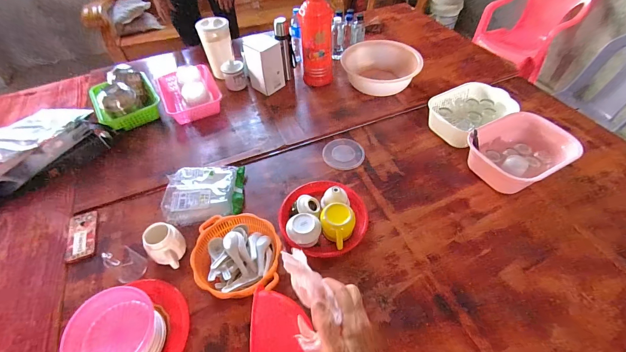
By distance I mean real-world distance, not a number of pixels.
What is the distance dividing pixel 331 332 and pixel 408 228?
1.979 feet

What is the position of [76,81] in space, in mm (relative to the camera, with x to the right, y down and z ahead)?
(-1123, -449, 1429)

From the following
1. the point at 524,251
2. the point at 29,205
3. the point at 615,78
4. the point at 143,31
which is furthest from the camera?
the point at 143,31

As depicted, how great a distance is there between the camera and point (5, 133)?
113.0 centimetres

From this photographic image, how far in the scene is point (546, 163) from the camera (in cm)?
88.2

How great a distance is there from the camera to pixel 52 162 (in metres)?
1.002

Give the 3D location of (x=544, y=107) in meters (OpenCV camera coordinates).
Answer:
(0.854, -0.251, 1.106)

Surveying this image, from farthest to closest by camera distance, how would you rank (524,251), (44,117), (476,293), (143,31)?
(143,31)
(44,117)
(524,251)
(476,293)

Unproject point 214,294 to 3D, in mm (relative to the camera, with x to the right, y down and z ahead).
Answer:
(-229, 274, 699)

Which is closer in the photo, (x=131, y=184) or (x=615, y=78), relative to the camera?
(x=131, y=184)

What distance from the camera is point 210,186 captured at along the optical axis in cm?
90.8

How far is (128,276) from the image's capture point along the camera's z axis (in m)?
0.803

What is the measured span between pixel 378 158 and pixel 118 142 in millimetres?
951

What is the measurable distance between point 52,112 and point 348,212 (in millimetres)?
1237

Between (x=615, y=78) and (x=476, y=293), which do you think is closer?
(x=476, y=293)

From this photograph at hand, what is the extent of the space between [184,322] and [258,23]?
208.3 cm

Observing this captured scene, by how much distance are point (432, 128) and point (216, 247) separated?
0.820m

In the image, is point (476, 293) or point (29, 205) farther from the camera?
point (29, 205)

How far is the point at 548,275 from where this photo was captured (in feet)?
2.480

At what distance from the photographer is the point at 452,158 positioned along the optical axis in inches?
39.40

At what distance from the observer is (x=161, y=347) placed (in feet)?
2.233

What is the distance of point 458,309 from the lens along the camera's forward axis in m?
0.709

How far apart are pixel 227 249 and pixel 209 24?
3.140 feet
